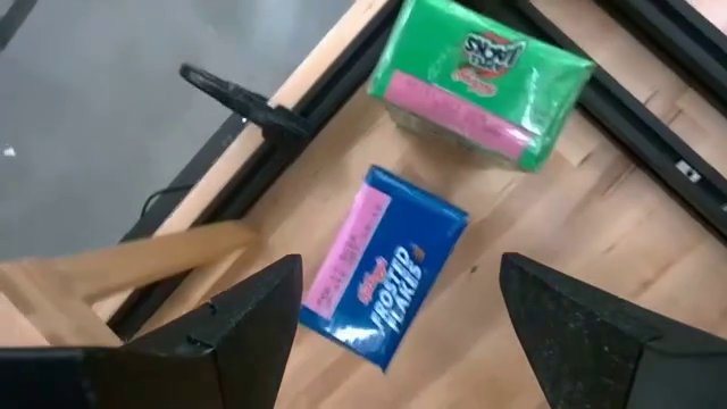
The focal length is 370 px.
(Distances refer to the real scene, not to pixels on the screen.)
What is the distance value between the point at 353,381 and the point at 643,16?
305 millimetres

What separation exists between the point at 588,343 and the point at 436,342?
0.208 meters

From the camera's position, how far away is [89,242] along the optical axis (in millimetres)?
1264

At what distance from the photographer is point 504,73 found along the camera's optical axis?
0.129 metres

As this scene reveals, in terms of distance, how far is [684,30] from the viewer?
0.212m

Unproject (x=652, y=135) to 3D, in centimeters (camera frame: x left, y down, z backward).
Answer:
(-17.1, -4.2, -22.0)

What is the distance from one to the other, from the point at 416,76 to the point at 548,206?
0.158 metres

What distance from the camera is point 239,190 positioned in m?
0.262

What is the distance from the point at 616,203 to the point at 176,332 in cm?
26.4

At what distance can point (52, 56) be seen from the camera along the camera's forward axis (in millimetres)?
1241

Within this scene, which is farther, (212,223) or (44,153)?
(44,153)

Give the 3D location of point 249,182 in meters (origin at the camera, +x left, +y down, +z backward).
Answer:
(0.086, -0.016, -0.261)

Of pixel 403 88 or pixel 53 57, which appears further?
pixel 53 57

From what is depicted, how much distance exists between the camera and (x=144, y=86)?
119.7cm

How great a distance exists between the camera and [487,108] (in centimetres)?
13.2

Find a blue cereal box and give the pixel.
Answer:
(386, 267)

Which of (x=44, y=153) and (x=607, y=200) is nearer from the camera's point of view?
(x=607, y=200)

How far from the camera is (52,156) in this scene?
1.264m

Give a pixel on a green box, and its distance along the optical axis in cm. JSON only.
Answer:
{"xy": [483, 84], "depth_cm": 13.1}
